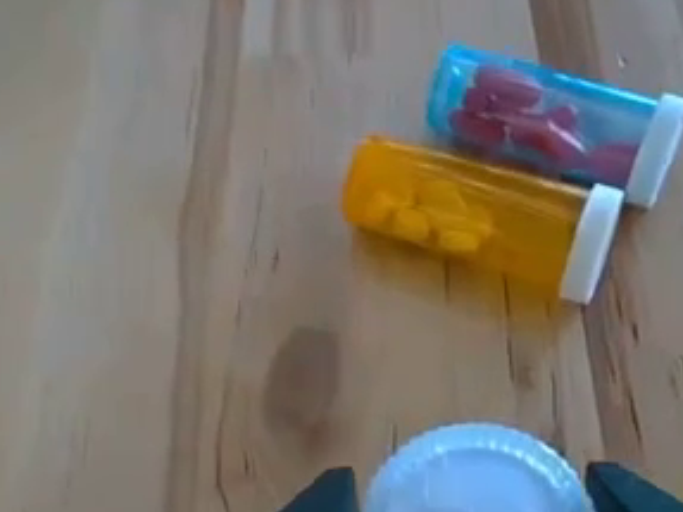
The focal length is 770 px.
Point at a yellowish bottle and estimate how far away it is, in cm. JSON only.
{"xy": [503, 220], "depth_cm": 17.5}
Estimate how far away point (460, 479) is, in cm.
9.8
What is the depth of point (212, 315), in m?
0.184
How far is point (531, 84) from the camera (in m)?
0.190
